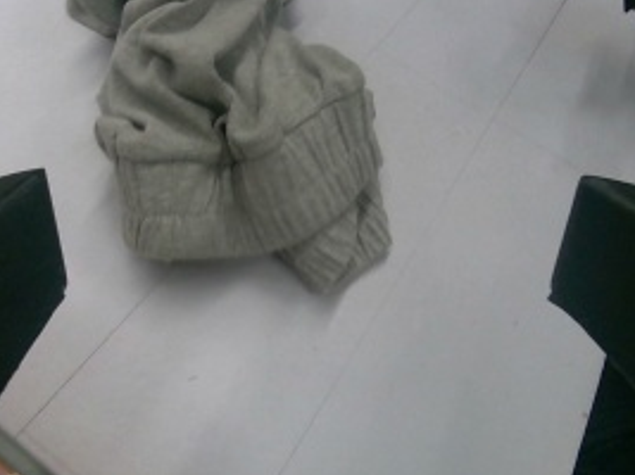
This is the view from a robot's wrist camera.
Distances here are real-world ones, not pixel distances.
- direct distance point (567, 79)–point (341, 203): 0.256 m
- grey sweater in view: 1
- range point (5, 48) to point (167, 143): 0.160 m
